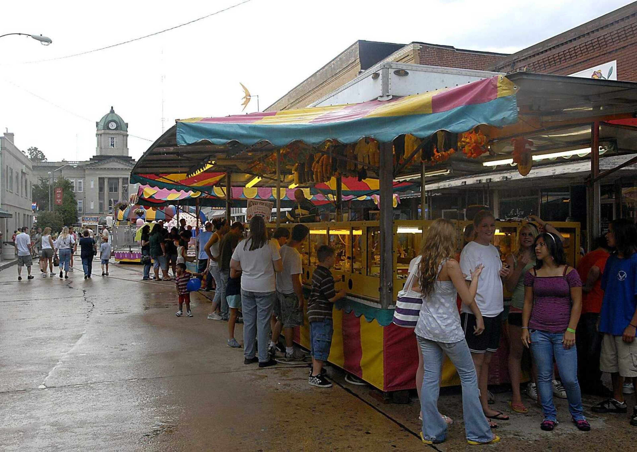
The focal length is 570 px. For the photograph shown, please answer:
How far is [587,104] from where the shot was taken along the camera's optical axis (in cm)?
534

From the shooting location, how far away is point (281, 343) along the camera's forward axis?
25.9 ft

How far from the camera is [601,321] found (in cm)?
507

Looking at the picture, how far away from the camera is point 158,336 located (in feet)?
28.9

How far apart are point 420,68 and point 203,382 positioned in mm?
4118

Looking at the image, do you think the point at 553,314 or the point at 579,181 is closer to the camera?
the point at 553,314

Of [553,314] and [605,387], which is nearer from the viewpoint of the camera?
[553,314]

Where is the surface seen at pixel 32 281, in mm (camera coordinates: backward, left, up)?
(-19172, 9633, -1856)

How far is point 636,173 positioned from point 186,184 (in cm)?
965

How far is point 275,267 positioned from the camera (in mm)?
6754

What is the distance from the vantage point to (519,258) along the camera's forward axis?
537 cm

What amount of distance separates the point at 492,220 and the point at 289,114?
2401mm

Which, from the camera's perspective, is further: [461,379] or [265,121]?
[265,121]

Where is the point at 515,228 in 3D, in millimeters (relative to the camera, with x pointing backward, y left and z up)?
(-6238, -2163, -32)

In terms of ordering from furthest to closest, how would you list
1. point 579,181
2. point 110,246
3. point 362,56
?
1. point 362,56
2. point 110,246
3. point 579,181

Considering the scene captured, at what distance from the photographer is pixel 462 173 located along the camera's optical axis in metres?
10.2

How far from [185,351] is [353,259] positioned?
2912mm

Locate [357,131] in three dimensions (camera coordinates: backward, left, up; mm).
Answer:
(-4719, -321, 781)

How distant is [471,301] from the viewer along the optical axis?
4.32 metres

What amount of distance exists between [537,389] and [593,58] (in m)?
13.1

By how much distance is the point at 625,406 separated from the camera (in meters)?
5.14

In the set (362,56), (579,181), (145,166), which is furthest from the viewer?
(362,56)

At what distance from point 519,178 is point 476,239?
31.4 ft
